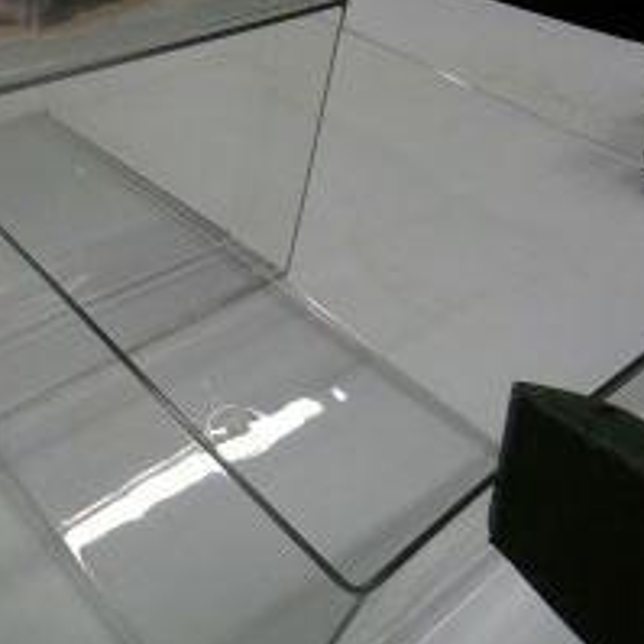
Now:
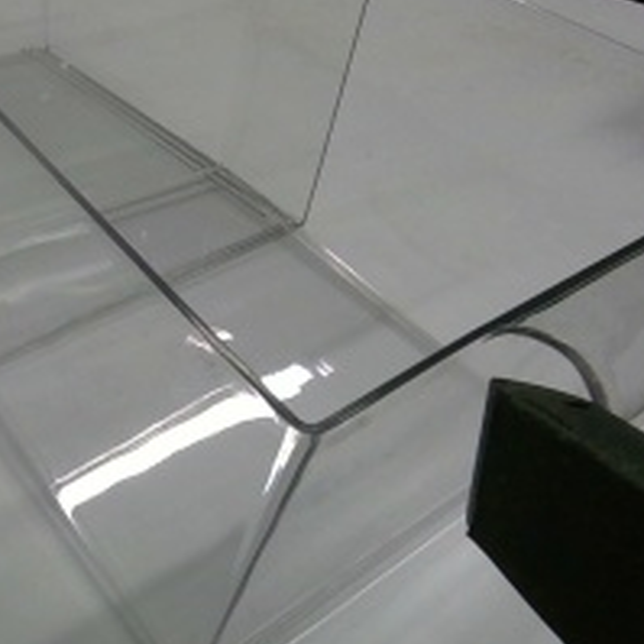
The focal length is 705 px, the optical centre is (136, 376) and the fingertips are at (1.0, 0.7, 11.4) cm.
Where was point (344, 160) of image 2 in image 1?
[323, 205]
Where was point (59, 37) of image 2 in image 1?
[55, 103]
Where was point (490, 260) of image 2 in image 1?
[463, 302]
